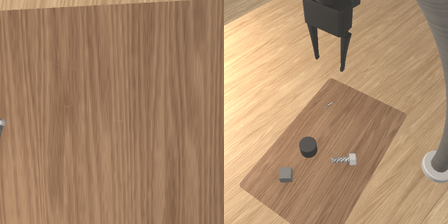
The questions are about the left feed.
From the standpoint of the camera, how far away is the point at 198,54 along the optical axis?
1.180 ft

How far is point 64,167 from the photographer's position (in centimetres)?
34.7

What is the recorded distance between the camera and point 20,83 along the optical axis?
327mm

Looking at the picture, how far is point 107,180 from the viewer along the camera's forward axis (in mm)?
359

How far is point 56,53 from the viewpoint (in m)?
0.330

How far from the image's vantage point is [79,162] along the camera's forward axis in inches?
13.77
